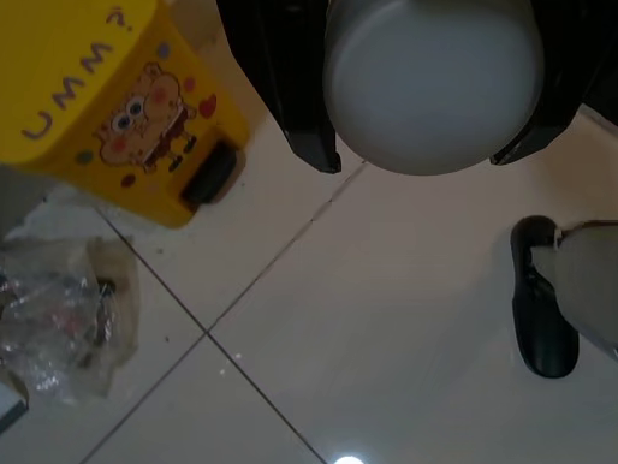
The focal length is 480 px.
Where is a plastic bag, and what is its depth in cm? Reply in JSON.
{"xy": [59, 329], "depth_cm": 59.6}
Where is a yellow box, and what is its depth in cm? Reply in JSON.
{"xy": [110, 107], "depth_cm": 43.9}
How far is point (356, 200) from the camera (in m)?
0.623
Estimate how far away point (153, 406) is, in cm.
58.1
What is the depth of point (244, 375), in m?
0.584
